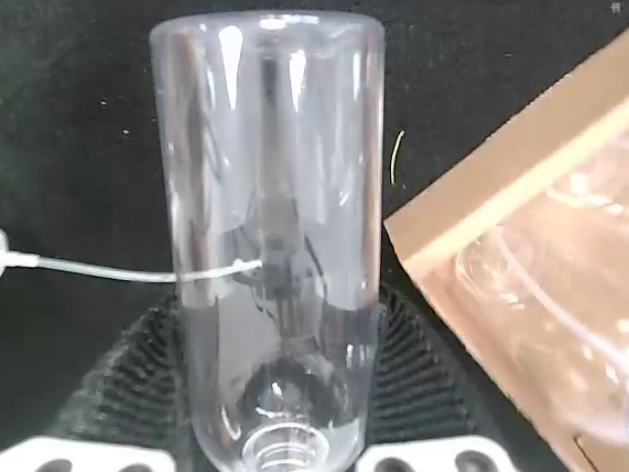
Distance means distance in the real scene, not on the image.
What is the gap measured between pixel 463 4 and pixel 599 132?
6.9 cm

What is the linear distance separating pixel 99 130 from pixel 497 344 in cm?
18.2

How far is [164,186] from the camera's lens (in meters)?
0.199

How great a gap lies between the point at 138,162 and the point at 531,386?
19.0 cm

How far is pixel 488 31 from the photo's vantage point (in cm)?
18.1

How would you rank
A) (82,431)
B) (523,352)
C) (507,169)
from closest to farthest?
(82,431) < (507,169) < (523,352)

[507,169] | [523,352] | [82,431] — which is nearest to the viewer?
[82,431]

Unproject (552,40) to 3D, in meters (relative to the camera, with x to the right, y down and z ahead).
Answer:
(0.085, -0.070, 0.182)

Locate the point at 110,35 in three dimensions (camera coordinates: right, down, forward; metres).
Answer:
(-0.074, -0.073, 0.180)

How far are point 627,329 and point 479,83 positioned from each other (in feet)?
0.407

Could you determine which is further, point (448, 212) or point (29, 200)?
point (29, 200)

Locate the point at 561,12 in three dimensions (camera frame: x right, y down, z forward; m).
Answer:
(0.087, -0.079, 0.179)

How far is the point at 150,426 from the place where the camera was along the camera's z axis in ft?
0.287

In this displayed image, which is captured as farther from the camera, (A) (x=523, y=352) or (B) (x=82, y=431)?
(A) (x=523, y=352)

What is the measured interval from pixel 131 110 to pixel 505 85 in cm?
14.0

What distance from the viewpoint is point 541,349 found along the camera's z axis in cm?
22.2

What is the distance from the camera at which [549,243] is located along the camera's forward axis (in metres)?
0.205

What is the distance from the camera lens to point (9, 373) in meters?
0.229

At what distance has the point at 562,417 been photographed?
0.234 m

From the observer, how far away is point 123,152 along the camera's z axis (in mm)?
194

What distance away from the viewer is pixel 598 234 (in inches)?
8.01

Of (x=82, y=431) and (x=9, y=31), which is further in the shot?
(x=9, y=31)

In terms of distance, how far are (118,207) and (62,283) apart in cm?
4.5
